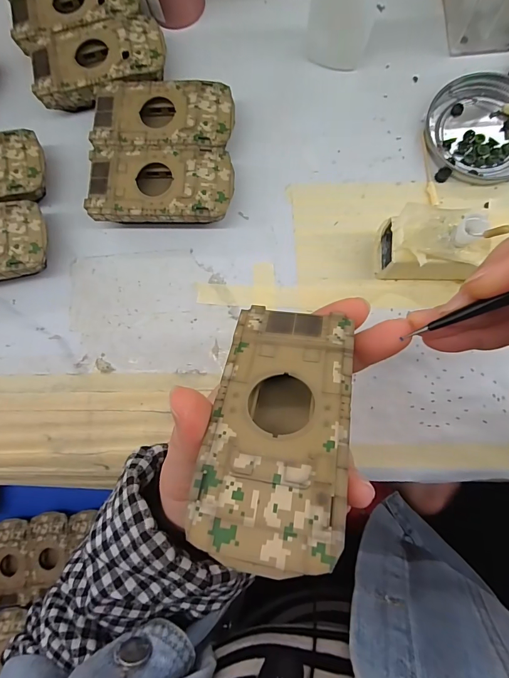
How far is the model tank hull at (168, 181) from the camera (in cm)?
24.9
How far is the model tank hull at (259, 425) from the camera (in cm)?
13.5
